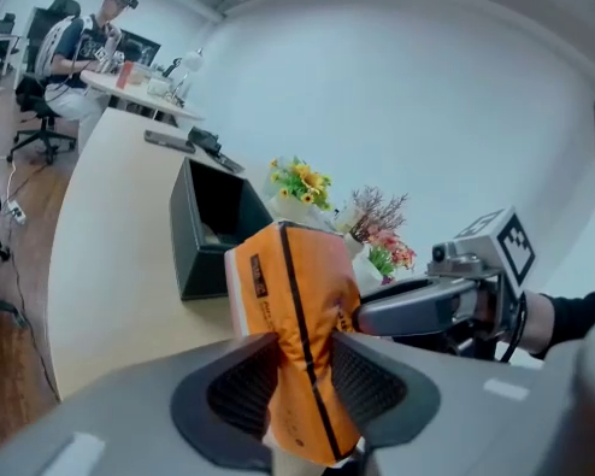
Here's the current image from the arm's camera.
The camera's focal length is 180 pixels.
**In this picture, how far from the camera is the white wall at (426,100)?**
72.9 cm

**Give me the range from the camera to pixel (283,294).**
11.2 cm

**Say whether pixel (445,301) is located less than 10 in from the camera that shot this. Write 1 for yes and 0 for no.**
1

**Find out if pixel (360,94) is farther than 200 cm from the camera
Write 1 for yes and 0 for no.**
0

